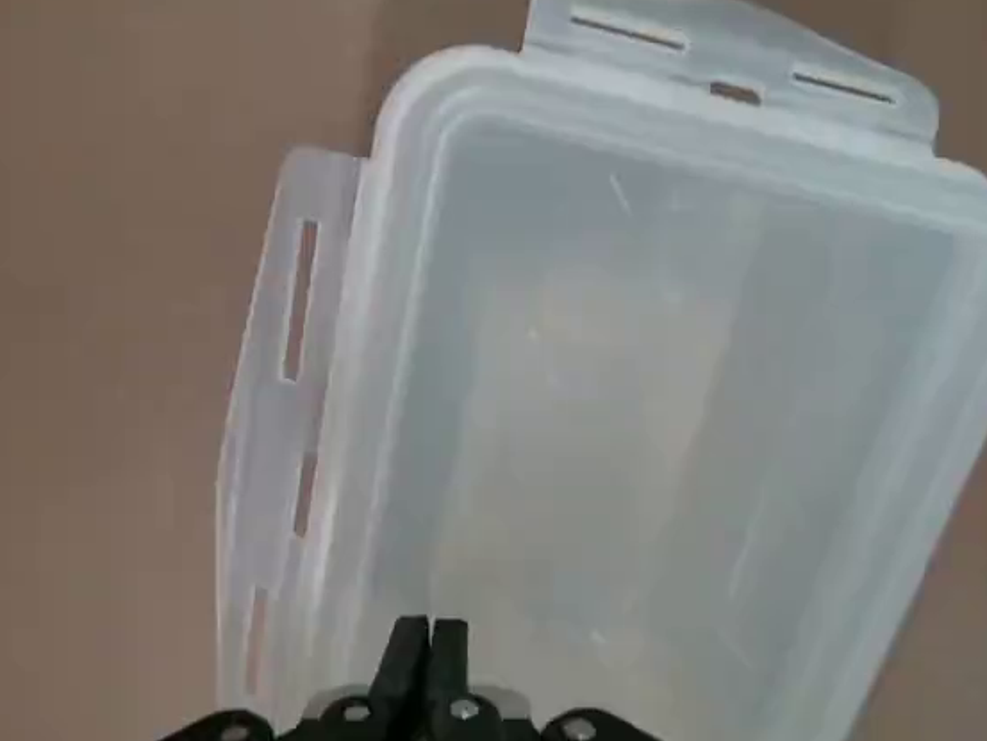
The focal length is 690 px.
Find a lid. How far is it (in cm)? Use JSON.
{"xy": [645, 382], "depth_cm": 27.3}
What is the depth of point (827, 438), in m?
0.272
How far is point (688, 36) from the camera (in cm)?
24.4
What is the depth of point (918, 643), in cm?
33.9
